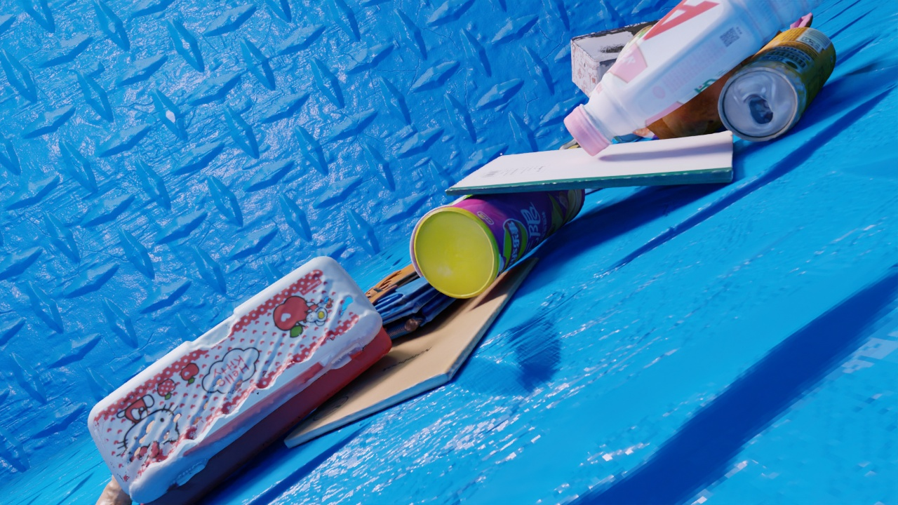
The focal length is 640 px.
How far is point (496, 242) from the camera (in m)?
0.530
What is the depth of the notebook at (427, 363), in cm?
49.2
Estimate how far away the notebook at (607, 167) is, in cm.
52.9
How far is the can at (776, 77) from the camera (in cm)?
51.1
